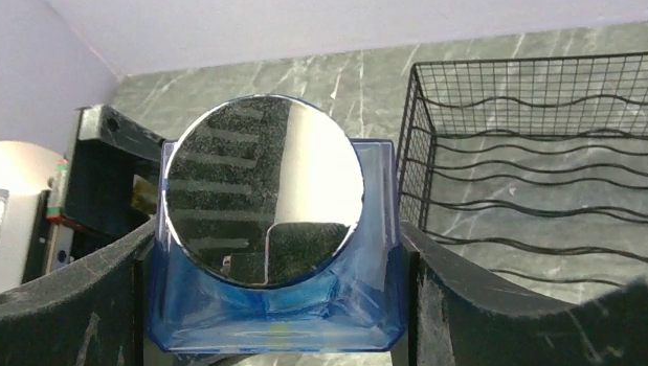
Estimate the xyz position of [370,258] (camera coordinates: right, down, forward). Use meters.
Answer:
(0.010, 0.017, 0.106)

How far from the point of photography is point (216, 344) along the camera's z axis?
0.101 metres

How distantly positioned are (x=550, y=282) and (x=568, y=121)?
20.7 centimetres

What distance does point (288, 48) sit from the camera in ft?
2.591

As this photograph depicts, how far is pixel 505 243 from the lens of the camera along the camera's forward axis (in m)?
0.531

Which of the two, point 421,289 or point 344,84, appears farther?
point 344,84

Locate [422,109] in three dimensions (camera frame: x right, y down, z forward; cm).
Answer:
(13.4, -10.2, 62.7)

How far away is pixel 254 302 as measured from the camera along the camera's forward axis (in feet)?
0.329

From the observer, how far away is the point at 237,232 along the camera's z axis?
92 millimetres

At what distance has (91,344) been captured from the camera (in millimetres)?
79

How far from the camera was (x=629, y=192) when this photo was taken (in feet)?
1.681

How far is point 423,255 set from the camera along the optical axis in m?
0.101

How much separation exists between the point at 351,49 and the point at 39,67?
57.7cm

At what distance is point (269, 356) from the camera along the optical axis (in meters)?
0.562

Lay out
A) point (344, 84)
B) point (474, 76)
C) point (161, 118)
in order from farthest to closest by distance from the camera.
point (161, 118) → point (344, 84) → point (474, 76)

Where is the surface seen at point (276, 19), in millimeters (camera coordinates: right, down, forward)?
(-78, -270, 735)

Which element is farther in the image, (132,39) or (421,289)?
(132,39)

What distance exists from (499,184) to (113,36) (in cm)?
74.7

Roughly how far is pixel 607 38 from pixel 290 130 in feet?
2.182

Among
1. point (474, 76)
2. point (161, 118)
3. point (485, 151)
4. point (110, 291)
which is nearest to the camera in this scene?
point (110, 291)

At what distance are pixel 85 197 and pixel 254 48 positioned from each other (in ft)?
2.105

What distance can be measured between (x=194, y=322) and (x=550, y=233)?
506 mm

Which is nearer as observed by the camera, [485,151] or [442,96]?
[485,151]
